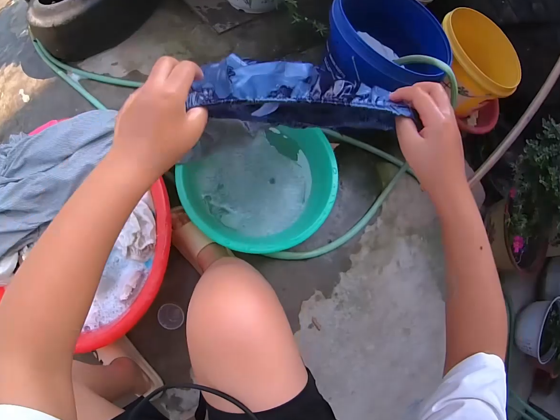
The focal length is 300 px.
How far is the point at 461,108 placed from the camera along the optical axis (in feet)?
2.482

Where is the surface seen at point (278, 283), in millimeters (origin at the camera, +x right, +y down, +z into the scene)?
(-1, 191, 756)

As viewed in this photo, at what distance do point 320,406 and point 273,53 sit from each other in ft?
3.051

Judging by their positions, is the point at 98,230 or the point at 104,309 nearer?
the point at 98,230

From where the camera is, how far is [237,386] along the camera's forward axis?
259 millimetres

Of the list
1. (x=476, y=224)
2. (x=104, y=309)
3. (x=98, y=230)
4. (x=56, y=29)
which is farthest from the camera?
(x=56, y=29)

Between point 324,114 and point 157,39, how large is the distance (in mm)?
801

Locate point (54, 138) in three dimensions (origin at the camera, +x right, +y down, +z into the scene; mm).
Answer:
(-522, -172, 529)

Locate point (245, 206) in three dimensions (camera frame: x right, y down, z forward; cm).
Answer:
(-8.5, -0.8, 72.3)

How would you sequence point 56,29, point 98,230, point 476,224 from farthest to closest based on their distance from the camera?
point 56,29 > point 476,224 > point 98,230

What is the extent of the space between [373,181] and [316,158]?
9.36 inches

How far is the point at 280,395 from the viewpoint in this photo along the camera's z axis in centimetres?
26.5

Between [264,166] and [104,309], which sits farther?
[264,166]

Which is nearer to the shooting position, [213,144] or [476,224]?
[476,224]

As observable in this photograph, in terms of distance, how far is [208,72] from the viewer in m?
0.516

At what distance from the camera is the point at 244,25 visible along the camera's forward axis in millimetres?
856

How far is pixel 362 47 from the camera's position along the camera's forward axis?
0.536 metres

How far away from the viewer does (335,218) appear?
2.692 feet

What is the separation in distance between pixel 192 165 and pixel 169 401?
63.3 cm

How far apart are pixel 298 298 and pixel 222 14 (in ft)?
3.080

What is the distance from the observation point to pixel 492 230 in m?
0.758

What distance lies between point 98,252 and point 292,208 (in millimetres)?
566

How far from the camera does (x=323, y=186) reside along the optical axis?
711 mm
